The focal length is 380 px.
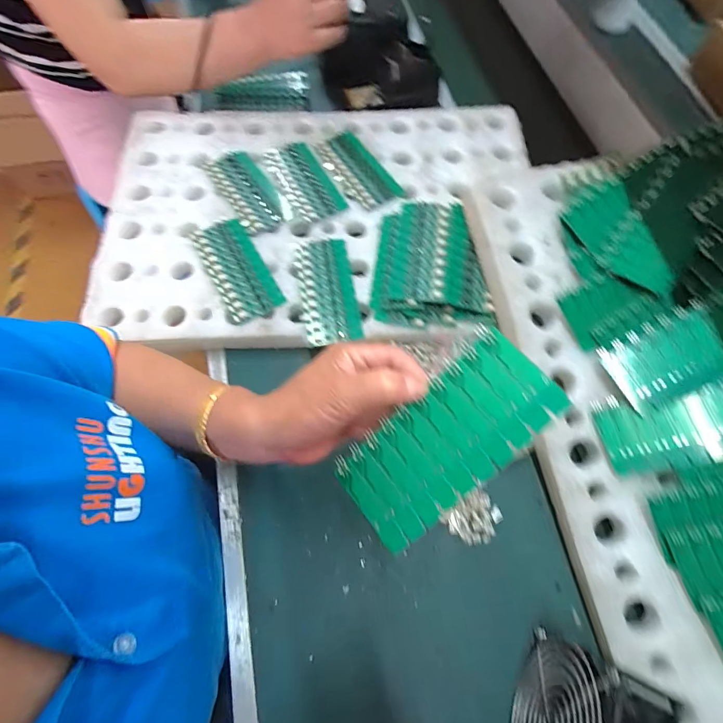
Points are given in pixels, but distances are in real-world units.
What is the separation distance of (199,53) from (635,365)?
64.8 cm

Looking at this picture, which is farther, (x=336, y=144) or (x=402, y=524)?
(x=336, y=144)

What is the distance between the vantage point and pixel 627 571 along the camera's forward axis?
13.08 inches

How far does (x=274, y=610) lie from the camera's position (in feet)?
1.15

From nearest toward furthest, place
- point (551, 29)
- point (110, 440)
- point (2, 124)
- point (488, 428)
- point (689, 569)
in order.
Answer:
point (488, 428), point (110, 440), point (689, 569), point (551, 29), point (2, 124)

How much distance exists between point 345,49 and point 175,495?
688 mm

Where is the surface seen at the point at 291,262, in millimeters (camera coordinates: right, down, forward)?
(-85, -120, 457)

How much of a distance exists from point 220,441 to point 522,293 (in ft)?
1.07

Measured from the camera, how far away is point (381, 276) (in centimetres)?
44.9

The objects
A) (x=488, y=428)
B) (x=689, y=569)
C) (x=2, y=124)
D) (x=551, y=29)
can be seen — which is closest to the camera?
(x=488, y=428)

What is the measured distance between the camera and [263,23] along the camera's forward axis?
49.0 centimetres

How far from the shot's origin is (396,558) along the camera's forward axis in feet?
1.21

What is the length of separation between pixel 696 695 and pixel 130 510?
45.2cm

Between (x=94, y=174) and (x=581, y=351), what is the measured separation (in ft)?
3.47

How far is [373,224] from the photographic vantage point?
0.49 meters

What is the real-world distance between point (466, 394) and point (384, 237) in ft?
0.99

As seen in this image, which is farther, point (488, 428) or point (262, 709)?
point (262, 709)

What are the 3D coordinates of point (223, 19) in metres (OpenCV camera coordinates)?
(-0.181, -0.449, 0.494)

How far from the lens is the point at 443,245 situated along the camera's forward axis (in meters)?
0.43

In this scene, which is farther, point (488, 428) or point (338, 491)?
point (338, 491)

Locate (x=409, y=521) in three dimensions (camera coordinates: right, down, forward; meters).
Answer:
(0.029, 0.097, 0.229)

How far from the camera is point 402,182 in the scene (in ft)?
1.69

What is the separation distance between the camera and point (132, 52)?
1.693ft
